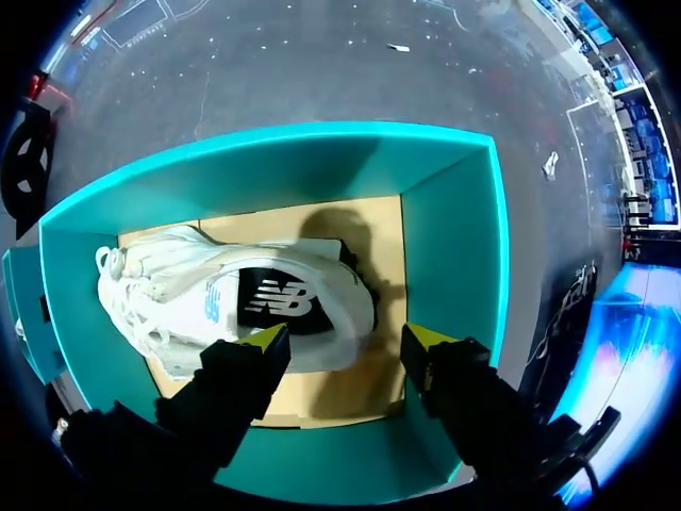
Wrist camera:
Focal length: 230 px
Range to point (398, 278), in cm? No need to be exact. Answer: About 23 centimetres from the camera.
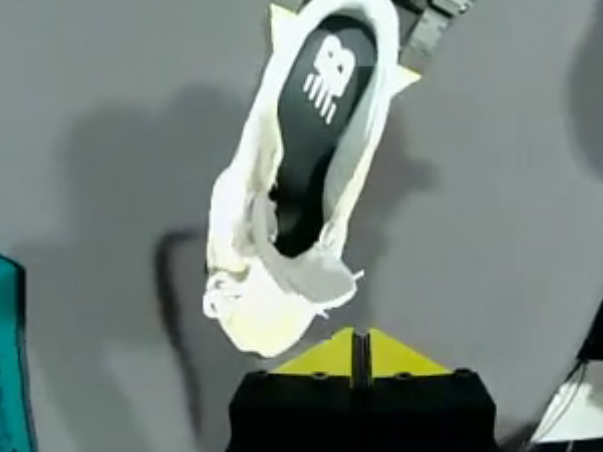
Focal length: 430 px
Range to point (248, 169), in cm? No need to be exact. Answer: About 27 centimetres from the camera.
